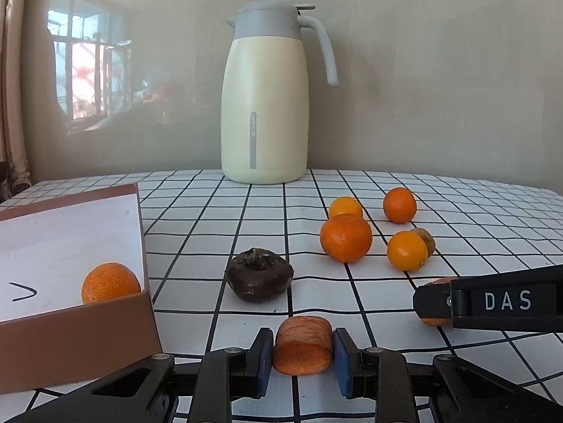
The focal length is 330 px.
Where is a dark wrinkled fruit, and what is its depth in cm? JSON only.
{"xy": [258, 275], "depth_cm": 20.2}
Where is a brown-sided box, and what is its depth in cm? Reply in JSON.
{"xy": [56, 345], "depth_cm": 11.9}
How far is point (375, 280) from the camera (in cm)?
23.9
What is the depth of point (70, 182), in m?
0.486
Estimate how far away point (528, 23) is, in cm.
43.8
